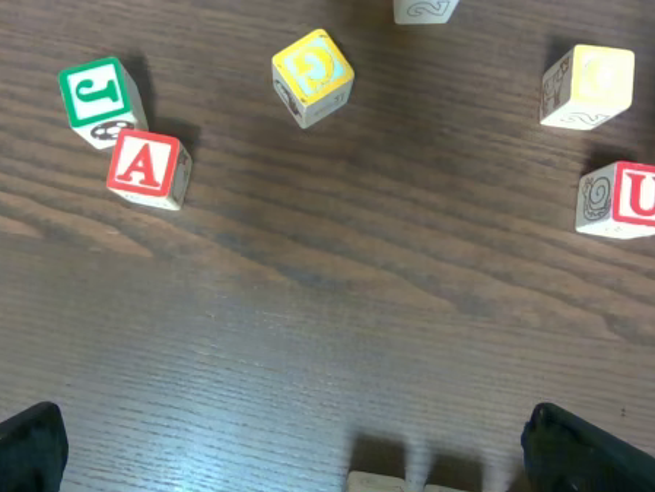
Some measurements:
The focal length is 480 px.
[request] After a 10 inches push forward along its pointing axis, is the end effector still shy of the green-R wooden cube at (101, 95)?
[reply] No
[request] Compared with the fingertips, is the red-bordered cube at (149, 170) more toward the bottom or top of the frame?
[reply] Top
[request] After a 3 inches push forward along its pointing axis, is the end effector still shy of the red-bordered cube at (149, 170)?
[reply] Yes
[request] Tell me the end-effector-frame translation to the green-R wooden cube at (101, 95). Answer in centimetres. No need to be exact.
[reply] 9 centimetres left, 5 centimetres up, 17 centimetres forward
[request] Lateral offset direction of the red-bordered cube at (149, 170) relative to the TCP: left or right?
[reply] Left
